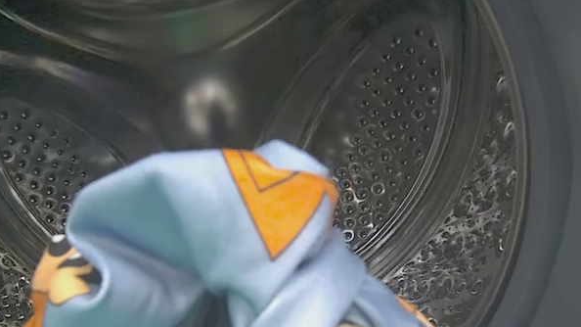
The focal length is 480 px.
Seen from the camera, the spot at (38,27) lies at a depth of 42.8 centimetres.
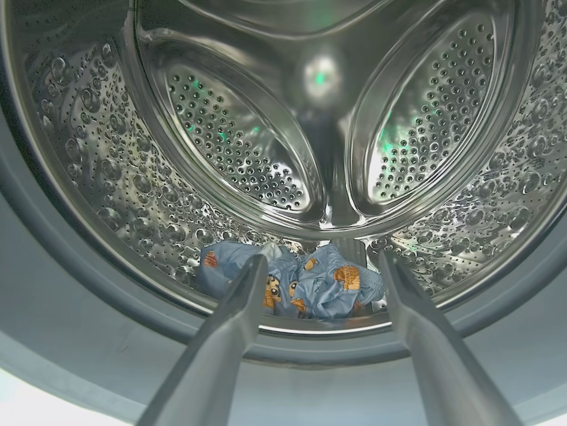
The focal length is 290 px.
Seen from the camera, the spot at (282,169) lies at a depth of 49.4 centimetres.
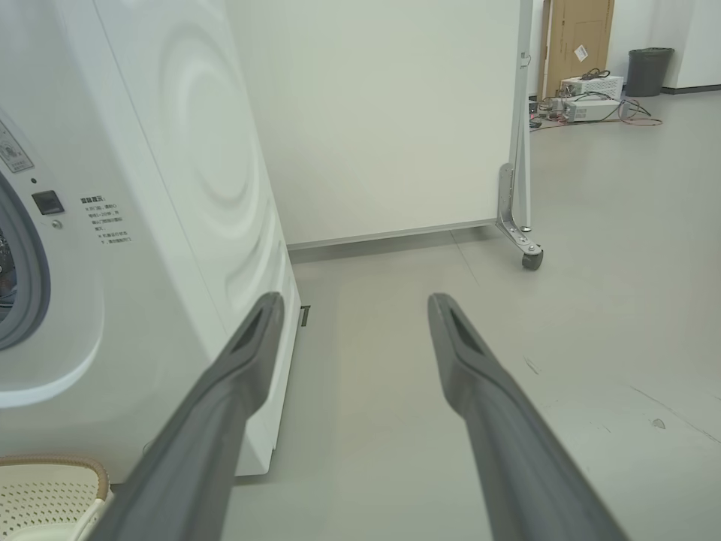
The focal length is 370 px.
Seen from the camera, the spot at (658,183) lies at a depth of 146.2 centimetres.
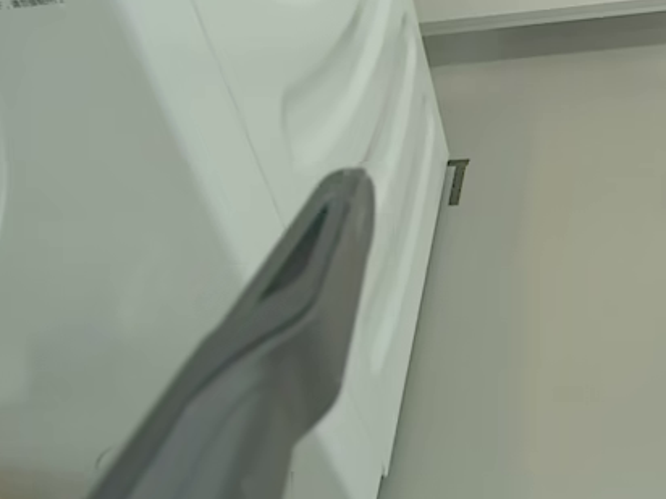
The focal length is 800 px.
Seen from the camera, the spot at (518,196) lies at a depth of 90.6 centimetres.
